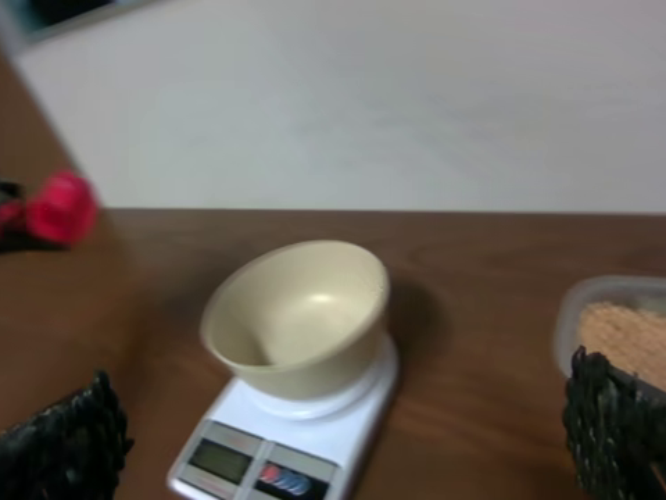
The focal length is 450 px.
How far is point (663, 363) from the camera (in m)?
0.309
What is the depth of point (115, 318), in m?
0.654
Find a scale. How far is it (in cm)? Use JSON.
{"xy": [274, 449], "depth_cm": 37.6}
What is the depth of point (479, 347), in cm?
42.7
